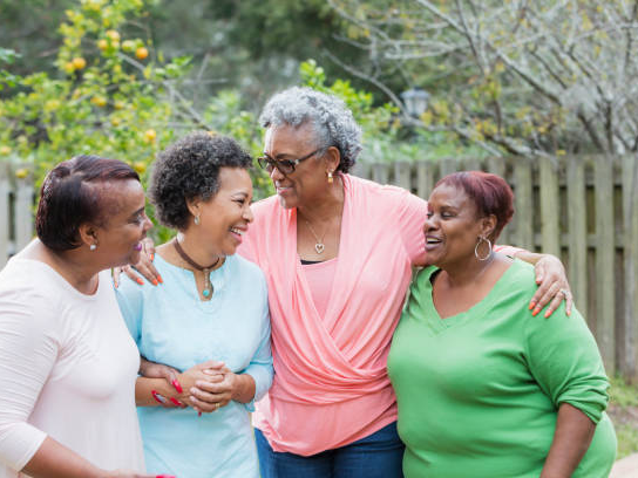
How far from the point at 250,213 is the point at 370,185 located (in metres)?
0.67

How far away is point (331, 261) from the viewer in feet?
9.49

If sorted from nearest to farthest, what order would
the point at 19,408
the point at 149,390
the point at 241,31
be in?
1. the point at 19,408
2. the point at 149,390
3. the point at 241,31

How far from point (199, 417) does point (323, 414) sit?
1.63ft

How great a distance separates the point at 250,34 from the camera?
15809 millimetres

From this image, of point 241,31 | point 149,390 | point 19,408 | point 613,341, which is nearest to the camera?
point 19,408

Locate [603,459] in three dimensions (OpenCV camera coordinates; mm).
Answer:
(960, 746, 2537)

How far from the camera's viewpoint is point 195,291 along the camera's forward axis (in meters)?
2.56

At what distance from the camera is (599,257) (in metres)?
6.59

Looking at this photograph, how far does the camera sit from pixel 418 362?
259cm

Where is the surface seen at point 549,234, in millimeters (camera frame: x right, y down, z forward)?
(2085, -37, 6796)

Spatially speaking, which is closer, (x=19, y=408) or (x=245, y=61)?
(x=19, y=408)

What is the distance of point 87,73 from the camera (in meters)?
5.43

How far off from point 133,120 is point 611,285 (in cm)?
425

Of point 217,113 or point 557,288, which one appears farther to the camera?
point 217,113

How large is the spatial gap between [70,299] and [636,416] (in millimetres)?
5135

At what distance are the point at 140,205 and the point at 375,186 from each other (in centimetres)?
119

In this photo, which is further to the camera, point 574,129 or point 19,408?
point 574,129

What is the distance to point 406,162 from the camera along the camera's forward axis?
24.4 ft

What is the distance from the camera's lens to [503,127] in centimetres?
780

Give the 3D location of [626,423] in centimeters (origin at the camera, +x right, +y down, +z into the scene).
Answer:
(235, 141, 575)

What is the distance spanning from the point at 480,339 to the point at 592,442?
524 mm

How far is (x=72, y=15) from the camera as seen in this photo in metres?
5.47
